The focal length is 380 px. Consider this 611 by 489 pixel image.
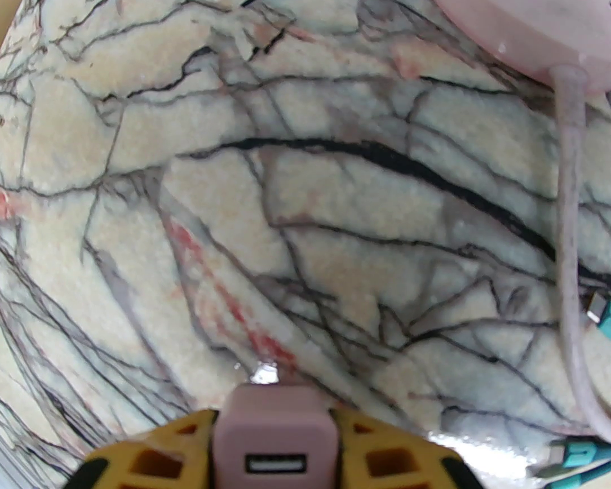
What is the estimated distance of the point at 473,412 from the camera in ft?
0.346

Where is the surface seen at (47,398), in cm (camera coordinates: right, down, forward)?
(-14.7, 9.0, 16.3)

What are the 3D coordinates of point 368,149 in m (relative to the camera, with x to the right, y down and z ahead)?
(0.020, -0.030, 0.114)

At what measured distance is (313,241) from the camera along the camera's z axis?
0.119m

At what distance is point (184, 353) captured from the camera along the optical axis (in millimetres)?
134

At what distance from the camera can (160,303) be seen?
5.35 inches

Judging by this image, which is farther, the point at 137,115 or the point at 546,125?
the point at 137,115

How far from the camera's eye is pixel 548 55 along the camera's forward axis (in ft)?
0.257

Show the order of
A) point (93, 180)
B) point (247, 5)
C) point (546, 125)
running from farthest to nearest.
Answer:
point (93, 180) → point (247, 5) → point (546, 125)

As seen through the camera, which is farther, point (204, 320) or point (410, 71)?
point (204, 320)

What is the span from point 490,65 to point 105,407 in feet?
0.698

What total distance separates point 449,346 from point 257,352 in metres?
0.064

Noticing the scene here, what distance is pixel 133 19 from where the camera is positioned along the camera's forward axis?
13.9 cm

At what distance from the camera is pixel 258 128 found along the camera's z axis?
124 mm

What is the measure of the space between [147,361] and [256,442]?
0.302 feet

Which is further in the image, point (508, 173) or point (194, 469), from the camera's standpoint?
point (508, 173)

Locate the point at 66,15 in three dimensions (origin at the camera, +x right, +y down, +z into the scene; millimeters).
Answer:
(-139, -138, 155)

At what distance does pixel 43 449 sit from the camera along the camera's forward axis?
6.70 inches

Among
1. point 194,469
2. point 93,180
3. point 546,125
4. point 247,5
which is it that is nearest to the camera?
point 194,469

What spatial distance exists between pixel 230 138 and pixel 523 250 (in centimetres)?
10.5

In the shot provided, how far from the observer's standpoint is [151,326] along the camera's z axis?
138mm

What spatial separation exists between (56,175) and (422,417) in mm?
191

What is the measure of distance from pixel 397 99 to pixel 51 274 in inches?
6.83
